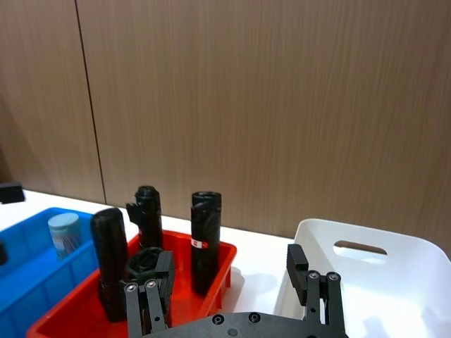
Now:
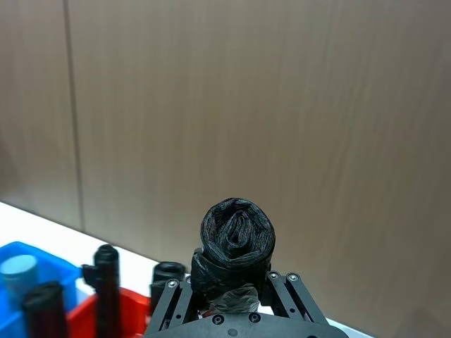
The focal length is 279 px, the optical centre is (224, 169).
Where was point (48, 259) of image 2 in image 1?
[87, 217]
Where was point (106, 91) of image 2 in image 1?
[119, 64]
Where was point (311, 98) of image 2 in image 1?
[308, 42]
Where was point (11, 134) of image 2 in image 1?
[28, 120]
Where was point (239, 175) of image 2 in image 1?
[250, 123]
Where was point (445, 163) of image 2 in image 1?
[426, 81]
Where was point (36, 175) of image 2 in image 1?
[55, 157]
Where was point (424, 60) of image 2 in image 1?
out of view
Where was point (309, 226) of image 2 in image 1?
[317, 159]
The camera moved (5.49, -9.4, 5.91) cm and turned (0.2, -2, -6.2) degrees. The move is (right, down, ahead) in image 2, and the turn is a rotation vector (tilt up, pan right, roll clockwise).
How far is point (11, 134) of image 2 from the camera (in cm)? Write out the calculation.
In image 1: (28, 120)
Lens distortion: small
With the camera's turn undone = (28, 120) rotated by (-0.2, 2, 6.2) degrees = (48, 102)
Disparity in x = 48 - 11 = 37 px
Pixels from centre = 48 - 224 = -176 px
Depth = (focal length * move right - pixels from centre * move ahead) / disparity = (279 * 5.49 - (-176) * 5.91) / 37 = (1531.71 - (-1040.16)) / 37 = 2571.87 / 37 = 69.5 cm
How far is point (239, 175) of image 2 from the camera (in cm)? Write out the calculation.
In image 1: (250, 123)
Lens distortion: small
With the camera's turn undone = (250, 123) rotated by (-0.2, 2, 6.2) degrees = (265, 127)
Disparity in y = 127 - 175 = -48 px
Pixels from centre = 127 - 169 = -42 px
Depth = (focal length * move down - pixels from centre * move ahead) / disparity = (279 * (-9.4) - (-42) * 5.91) / (-48) = (-2622.6 - (-248.22)) / (-48) = -2374.38 / (-48) = 49.5 cm
